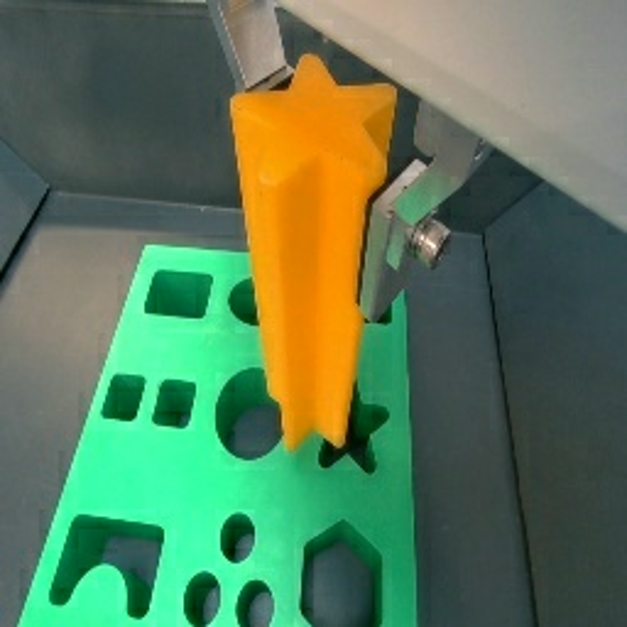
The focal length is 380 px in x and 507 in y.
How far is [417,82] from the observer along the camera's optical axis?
3.04 inches

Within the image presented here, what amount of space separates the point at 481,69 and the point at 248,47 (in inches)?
3.12

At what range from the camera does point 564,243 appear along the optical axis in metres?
0.33

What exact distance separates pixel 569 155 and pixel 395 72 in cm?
3.5

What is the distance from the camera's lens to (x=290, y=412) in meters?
0.19

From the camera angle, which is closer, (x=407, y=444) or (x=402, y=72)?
(x=402, y=72)

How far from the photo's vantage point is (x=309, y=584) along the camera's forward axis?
26.9cm

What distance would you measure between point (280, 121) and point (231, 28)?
0.088 ft

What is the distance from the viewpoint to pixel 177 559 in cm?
23.3

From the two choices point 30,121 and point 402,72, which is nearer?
point 402,72

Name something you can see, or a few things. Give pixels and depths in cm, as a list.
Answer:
- star-shaped cut-out [358, 442]: 30.7 cm

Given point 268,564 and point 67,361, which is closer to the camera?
point 268,564

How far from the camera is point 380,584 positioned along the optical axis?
23.0cm

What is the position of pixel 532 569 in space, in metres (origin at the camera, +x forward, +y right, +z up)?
(0.265, 0.158, -0.135)

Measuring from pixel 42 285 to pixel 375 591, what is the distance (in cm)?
38.0

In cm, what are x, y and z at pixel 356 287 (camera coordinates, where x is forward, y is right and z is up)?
(13.6, 1.8, 0.7)

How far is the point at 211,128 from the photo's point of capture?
1.258ft

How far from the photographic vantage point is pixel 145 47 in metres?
0.34
